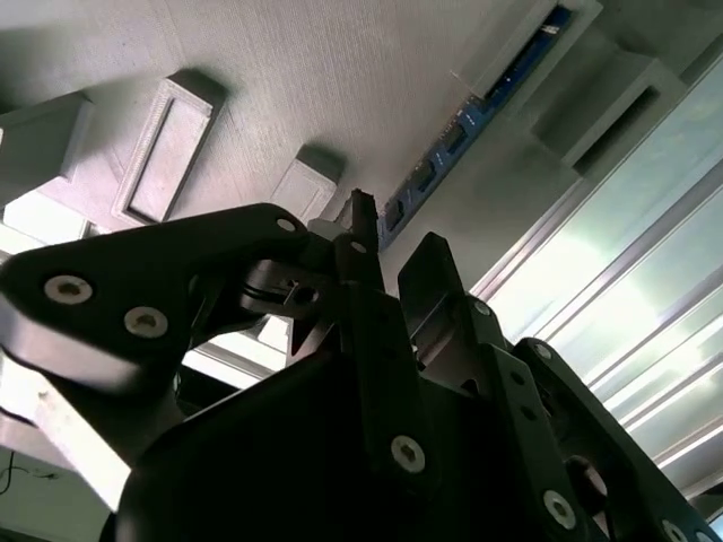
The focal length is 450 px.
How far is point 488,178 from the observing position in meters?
0.163

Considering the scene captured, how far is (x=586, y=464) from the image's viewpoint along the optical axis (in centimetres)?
9.7

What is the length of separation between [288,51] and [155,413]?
0.118 metres

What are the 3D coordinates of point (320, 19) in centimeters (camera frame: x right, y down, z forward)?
(-1.2, -7.7, 13.8)

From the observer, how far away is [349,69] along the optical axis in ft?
0.476

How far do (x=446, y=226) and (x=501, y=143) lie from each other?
0.119 ft

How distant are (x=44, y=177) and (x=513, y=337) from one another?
0.201 m

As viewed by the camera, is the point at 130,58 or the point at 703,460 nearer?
the point at 130,58

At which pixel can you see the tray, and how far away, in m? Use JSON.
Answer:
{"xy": [168, 151], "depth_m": 0.152}

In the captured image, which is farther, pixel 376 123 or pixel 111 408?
pixel 376 123

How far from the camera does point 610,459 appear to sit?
9.4cm

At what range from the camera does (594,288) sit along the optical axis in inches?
7.65

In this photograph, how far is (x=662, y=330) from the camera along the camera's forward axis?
205 millimetres

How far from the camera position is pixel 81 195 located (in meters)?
0.173

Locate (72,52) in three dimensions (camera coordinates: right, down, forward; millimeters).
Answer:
(-94, -70, 145)

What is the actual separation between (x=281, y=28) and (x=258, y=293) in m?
0.087

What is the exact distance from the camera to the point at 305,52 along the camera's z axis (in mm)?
143

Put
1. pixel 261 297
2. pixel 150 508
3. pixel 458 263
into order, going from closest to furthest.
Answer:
pixel 150 508 < pixel 261 297 < pixel 458 263
